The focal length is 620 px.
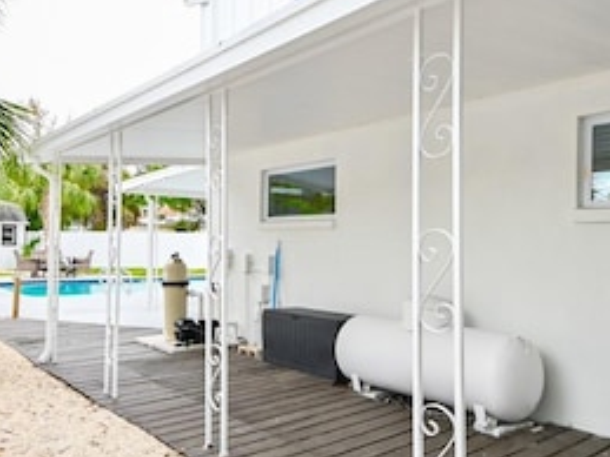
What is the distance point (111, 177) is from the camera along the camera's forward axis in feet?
19.7

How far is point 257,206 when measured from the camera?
8100mm

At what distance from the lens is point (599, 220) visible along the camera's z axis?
179 inches

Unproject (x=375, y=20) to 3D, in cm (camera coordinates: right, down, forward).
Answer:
(31, -95, 284)

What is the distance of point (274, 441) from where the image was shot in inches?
171

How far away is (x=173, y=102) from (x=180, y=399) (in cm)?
262

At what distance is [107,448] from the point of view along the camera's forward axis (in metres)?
4.14

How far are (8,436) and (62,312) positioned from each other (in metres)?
7.94

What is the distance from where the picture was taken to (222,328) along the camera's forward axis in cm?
405

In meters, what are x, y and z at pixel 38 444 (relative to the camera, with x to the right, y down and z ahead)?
(-1.84, 1.48, 4.22)

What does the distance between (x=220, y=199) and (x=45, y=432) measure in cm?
215

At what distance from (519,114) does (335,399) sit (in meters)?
2.83

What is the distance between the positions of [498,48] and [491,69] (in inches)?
20.6

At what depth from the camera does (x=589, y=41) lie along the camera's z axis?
3753 millimetres

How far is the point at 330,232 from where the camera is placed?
686 cm

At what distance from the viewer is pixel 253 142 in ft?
24.6

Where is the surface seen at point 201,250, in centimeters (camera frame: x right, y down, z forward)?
(-400, 84, 2356)
